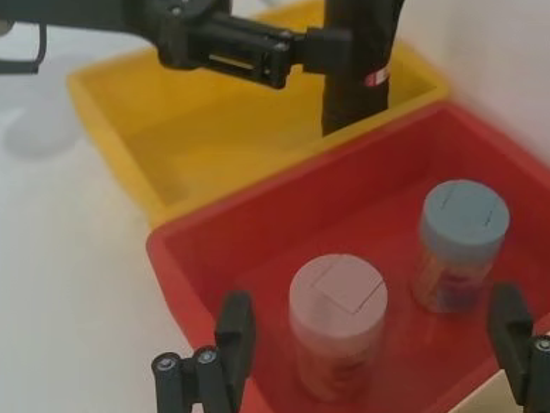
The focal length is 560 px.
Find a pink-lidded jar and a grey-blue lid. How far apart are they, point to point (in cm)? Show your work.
Pink-lidded jar: pixel (338, 292), depth ≈ 27.8 cm
Grey-blue lid: pixel (464, 224), depth ≈ 31.3 cm
Offset across the image ≈ 7.7 cm
Depth offset = 31.3 − 27.8 = 3.5 cm
Straight-line distance = √(offset across the image² + depth offset²) = √(7.7² + 3.5²) = 8.5 cm
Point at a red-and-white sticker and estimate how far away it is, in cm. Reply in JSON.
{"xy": [372, 79], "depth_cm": 38.7}
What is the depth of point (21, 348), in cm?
34.5
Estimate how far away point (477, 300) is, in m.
0.363
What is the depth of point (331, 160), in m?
0.366
